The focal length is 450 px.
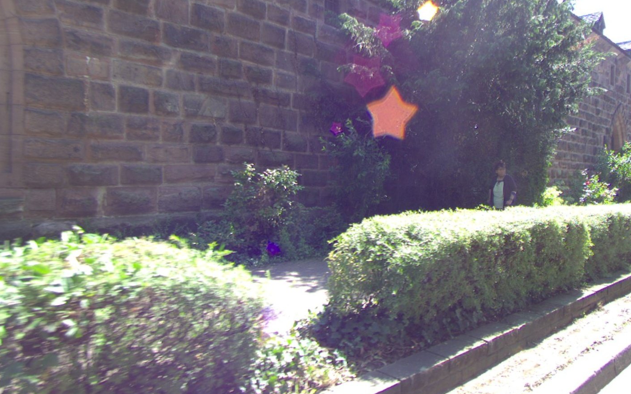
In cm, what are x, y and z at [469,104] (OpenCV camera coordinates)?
(312, -181, 910)

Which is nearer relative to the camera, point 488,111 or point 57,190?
point 57,190

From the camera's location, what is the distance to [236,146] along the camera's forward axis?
890cm

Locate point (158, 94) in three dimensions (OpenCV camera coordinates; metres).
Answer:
(-2.75, -1.74, 7.67)

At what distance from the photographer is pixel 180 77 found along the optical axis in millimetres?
7992

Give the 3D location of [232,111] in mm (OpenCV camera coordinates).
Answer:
(-1657, -1631, 8745)

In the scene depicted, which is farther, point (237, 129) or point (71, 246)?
point (237, 129)

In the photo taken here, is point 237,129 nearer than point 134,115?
No

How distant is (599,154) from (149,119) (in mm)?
25028

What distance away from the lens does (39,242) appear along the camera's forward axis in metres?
6.56

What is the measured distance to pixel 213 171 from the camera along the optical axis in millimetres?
8542

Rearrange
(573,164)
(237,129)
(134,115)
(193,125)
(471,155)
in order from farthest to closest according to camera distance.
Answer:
(573,164) → (471,155) → (237,129) → (193,125) → (134,115)

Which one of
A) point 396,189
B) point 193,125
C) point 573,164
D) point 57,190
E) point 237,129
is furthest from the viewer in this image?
point 573,164

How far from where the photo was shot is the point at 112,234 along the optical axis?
7.26 meters

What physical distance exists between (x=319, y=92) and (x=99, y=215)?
17.2ft

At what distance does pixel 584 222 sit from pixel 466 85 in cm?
470

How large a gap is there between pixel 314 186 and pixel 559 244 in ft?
21.1

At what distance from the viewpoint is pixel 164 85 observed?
779 cm

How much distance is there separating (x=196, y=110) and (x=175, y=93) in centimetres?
48

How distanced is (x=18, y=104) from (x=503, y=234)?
663 centimetres

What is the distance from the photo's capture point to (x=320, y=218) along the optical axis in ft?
31.3

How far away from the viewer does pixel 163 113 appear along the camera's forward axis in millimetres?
7795

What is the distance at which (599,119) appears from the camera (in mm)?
24383
